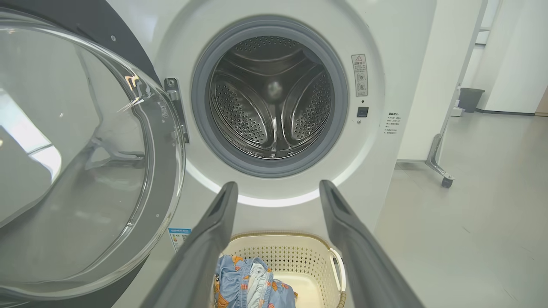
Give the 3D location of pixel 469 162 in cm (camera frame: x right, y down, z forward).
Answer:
(123.7, -1.0, 129.4)

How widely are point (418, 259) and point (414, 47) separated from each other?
0.616 metres

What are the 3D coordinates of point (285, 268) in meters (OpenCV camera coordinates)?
(0.033, 0.290, 0.583)

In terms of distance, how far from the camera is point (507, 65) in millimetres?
2215

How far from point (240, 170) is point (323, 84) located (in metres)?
0.265

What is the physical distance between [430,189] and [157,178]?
1175mm

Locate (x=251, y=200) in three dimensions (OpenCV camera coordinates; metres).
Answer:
(-0.057, 0.092, 0.530)

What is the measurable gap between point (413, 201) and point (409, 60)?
0.755m

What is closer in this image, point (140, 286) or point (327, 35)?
point (327, 35)

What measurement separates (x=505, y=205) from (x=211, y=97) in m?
1.294

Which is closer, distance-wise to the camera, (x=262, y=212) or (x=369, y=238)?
(x=369, y=238)

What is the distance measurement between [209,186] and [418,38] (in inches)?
20.46

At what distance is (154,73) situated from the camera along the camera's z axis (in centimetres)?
36.8

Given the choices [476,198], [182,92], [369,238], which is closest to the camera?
[369,238]

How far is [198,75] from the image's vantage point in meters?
0.418

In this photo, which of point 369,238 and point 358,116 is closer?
point 369,238

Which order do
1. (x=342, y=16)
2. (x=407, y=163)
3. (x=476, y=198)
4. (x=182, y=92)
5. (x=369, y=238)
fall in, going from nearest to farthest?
(x=369, y=238), (x=342, y=16), (x=182, y=92), (x=476, y=198), (x=407, y=163)

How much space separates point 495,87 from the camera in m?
2.343

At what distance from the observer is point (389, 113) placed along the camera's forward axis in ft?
1.383

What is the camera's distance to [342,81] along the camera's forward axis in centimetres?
41.2

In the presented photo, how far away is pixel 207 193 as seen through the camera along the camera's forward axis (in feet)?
1.687

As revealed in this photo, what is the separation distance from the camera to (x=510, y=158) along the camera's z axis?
1362 mm

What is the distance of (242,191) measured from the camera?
1.732ft
